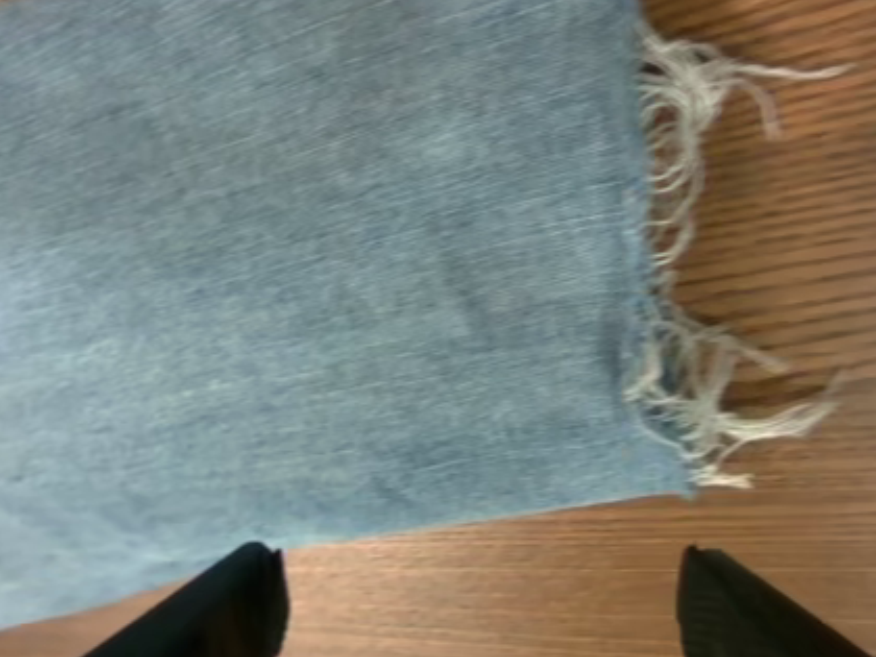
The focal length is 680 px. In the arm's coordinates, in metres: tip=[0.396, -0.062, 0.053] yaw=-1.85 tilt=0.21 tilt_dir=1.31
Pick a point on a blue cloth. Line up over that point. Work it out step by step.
Blue cloth: at (234, 265)
Where the gripper would land: (540, 378)
Error right in the picture ≈ -0.073 m
Error up in the picture ≈ 0.019 m
Picture right, in the arm's axes = (cos(yaw), sin(yaw)) = (cos(-1.85), sin(-1.85)) = (-0.276, -0.961)
Picture up, in the arm's axes = (-sin(yaw), cos(yaw)) = (0.961, -0.276)
Move = error right * picture right + error up * picture up = -0.073 * (-0.276, -0.961) + 0.019 * (0.961, -0.276) = (0.038, 0.065) m
New position = tip + move = (0.396, -0.062) + (0.038, 0.065) = (0.434, 0.003) m
Length of the move = sqrt(0.038^2 + 0.065^2) = 0.075 m
Lined up to begin with (within 0.02 m)? 0.075 >= 0.02, so no
